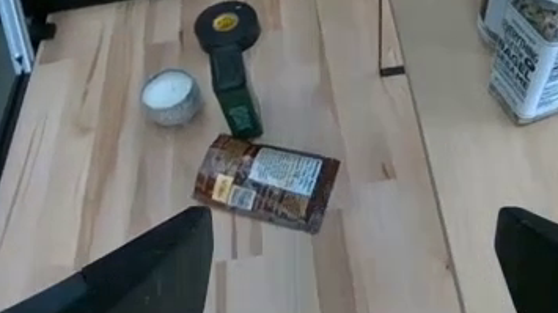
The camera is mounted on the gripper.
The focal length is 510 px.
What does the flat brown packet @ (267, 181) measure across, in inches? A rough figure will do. To fit around the flat brown packet @ (267, 181), the fingers should spread 3 inches.
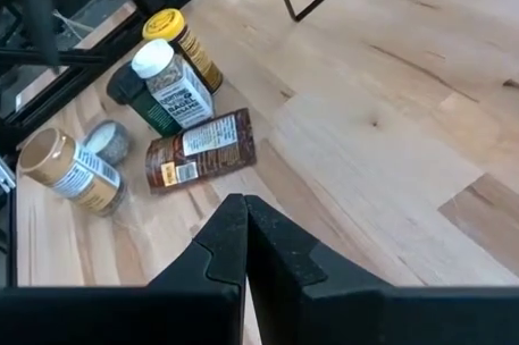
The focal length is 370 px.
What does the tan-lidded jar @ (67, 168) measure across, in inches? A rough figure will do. To fit around the tan-lidded jar @ (67, 168), the fingers should spread 2 inches.
